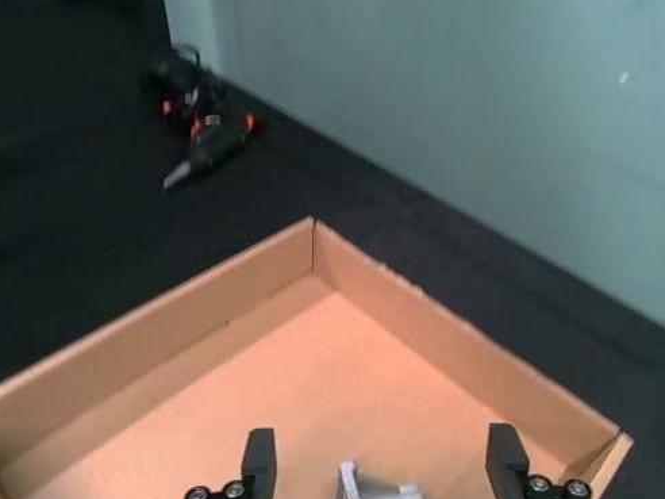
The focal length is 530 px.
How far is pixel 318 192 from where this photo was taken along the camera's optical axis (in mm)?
412

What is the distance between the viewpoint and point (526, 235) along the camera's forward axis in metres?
0.70

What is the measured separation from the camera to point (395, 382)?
0.28 metres

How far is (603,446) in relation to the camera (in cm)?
23.3

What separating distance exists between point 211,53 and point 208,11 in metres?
0.08

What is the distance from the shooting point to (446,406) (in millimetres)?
274

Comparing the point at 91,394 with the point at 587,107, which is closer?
the point at 91,394

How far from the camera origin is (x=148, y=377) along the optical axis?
0.898ft

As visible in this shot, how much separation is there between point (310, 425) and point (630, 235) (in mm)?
494

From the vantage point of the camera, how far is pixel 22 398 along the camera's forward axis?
22.6 centimetres

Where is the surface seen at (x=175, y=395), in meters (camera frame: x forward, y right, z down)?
(0.267, -0.079, 0.074)

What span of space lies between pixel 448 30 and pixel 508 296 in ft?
1.43

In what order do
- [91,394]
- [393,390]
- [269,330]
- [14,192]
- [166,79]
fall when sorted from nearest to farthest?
1. [91,394]
2. [393,390]
3. [269,330]
4. [14,192]
5. [166,79]

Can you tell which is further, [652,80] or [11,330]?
[652,80]

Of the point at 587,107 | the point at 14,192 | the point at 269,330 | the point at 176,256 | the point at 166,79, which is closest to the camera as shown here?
the point at 269,330

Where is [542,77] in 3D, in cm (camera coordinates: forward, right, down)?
(59.2, 23.5, -19.2)

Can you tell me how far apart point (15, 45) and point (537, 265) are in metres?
0.58

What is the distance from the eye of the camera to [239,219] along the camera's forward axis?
0.38 meters

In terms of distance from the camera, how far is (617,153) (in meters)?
0.57

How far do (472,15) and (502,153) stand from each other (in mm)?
169

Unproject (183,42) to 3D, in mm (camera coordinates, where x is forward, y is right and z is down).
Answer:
(1015, -283, -393)

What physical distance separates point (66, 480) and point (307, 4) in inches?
29.67

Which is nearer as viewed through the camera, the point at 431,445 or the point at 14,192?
the point at 431,445
